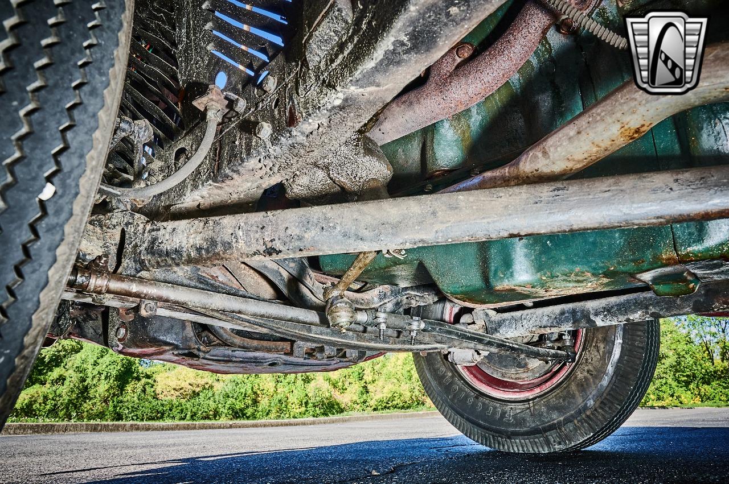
<question>depth check: the tire at <557, 406> vs the rubber hose, which is farther</question>
<answer>The tire.</answer>
<question>Please tell me the depth of the red wheel rim as seen from the camera.</question>
<answer>Around 159.0 centimetres.</answer>
<question>Identify the one closer to the camera: the surface at <285, 272> or the surface at <437, 107>.</question>
<answer>The surface at <437, 107>.</answer>
<question>Say whether the surface at <527, 261> sits closer to the lens than the surface at <38, 307> does.</question>
<answer>No.</answer>
<question>How far would I have to move to get from the red wheel rim at <518, 387> to the surface at <527, 261> in a straight line?</question>
<answer>Around 77.4 centimetres.</answer>
